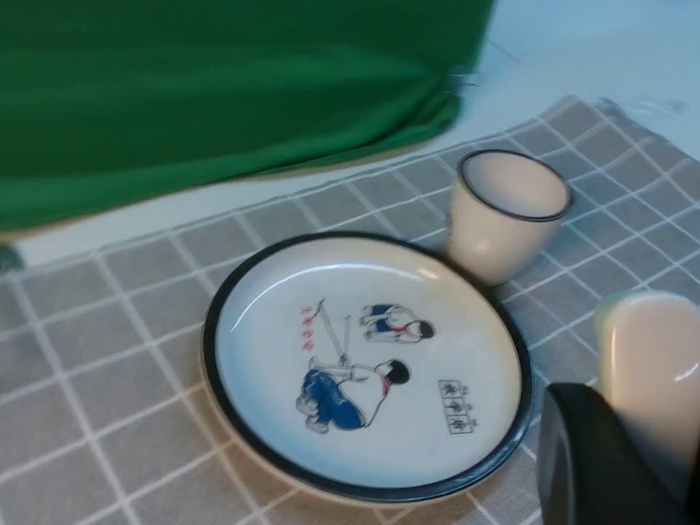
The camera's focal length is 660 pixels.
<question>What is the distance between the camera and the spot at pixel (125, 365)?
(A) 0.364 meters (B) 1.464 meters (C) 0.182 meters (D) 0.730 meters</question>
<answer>A</answer>
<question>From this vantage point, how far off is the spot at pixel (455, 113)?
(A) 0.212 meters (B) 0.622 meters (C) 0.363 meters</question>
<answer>B</answer>
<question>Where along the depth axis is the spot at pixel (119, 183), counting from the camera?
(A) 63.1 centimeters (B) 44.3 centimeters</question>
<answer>B</answer>
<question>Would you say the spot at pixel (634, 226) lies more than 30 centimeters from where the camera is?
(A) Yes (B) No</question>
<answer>A</answer>
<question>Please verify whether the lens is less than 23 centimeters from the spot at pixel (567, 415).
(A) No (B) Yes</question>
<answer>B</answer>
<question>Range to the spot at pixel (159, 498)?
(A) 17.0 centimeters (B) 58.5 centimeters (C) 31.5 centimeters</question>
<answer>C</answer>
